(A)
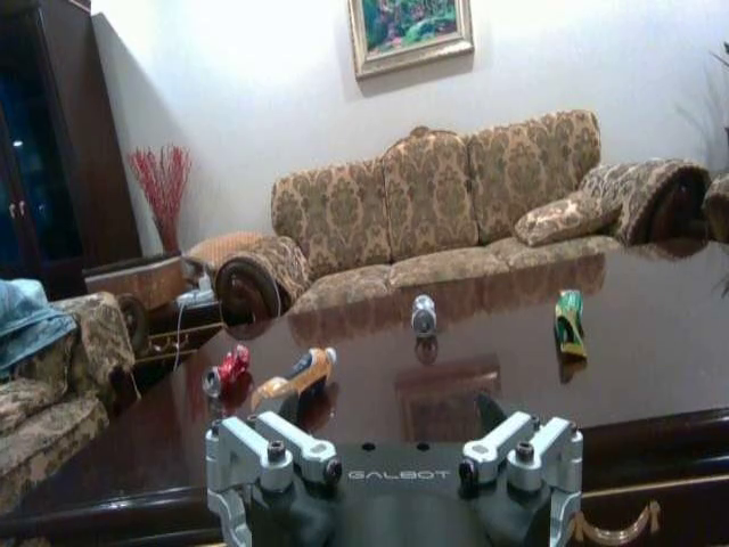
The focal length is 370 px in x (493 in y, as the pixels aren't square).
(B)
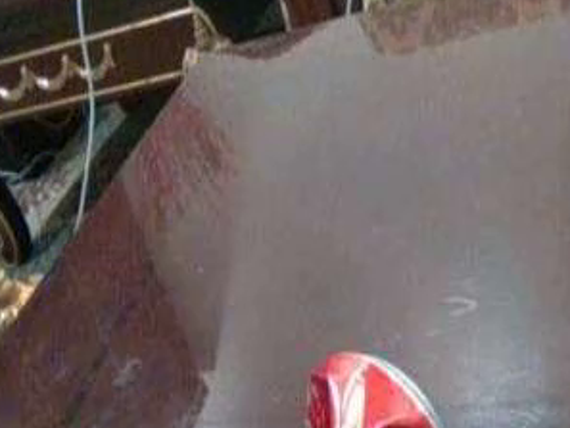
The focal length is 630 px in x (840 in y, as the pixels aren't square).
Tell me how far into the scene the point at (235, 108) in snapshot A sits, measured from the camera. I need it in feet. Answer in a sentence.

It's roughly 8.6 feet from the lens.

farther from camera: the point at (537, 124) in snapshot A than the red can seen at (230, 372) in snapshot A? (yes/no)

Yes

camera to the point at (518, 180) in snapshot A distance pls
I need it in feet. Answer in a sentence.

It's 7.1 feet away.

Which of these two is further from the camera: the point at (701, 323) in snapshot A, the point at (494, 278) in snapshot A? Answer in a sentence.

The point at (494, 278) in snapshot A is farther.

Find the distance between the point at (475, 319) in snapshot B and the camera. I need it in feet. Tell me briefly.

Estimated at 0.9 feet.

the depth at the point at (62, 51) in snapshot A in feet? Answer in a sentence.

I'd estimate 7.6 feet.

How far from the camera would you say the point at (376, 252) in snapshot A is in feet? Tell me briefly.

7.5 feet or so.

